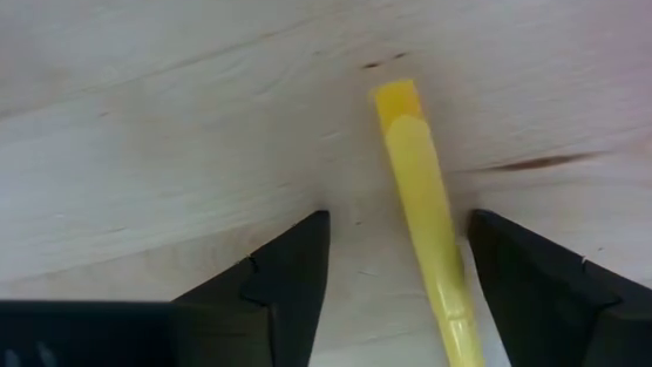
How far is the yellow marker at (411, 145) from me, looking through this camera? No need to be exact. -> 0.10 metres
